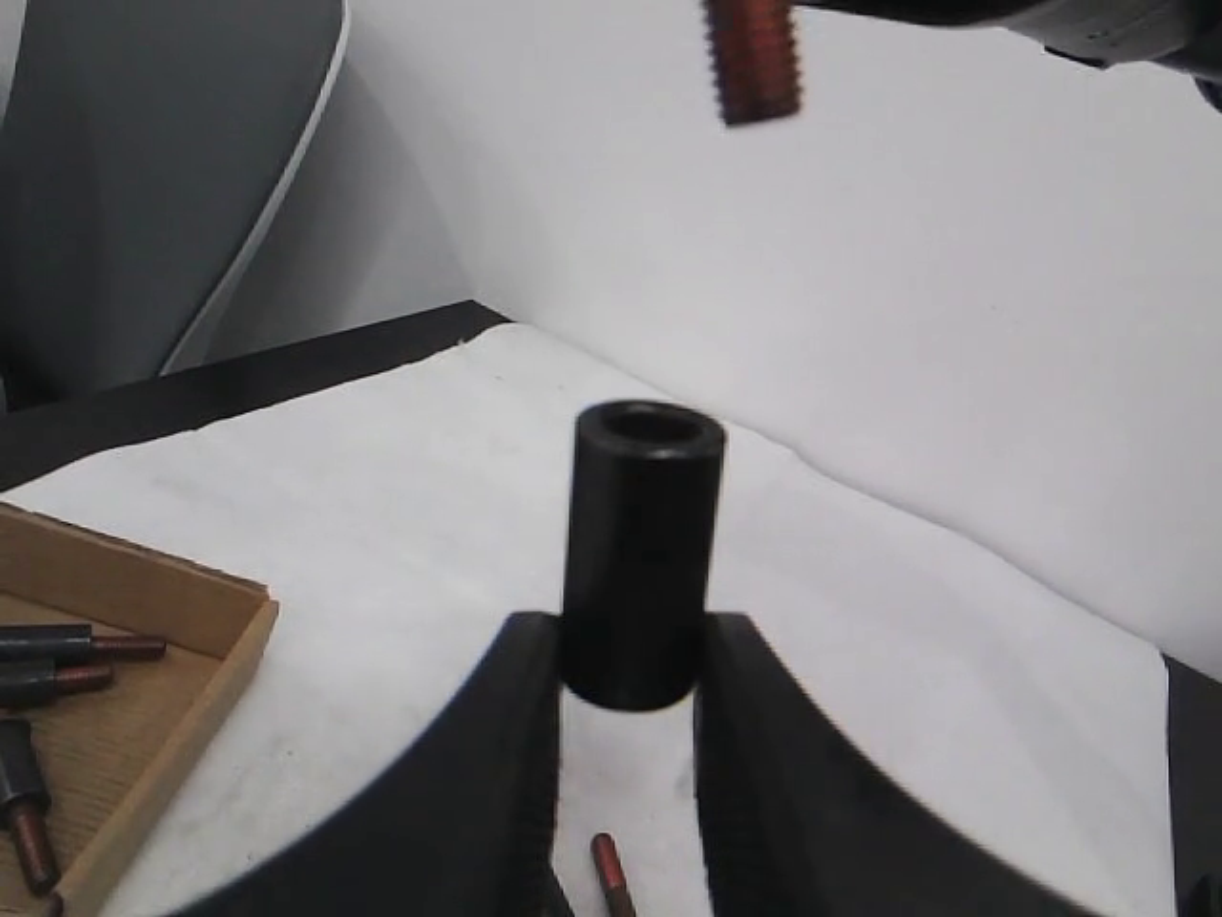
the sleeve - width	1.7 centimeters
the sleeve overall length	3.8 centimeters
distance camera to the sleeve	10.7 centimeters
